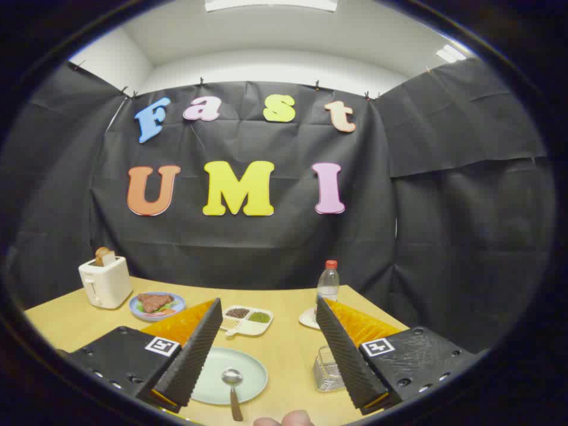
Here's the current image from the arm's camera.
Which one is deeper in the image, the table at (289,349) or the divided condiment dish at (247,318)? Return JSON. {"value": "divided condiment dish"}
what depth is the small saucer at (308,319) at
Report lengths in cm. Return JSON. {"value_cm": 49.4}
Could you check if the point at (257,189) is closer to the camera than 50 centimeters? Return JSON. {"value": false}
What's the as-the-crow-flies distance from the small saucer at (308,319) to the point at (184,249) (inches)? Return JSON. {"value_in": 26.2}
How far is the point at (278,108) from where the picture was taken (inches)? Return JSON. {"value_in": 38.3}
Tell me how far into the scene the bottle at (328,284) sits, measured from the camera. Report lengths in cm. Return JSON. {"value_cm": 48.1}
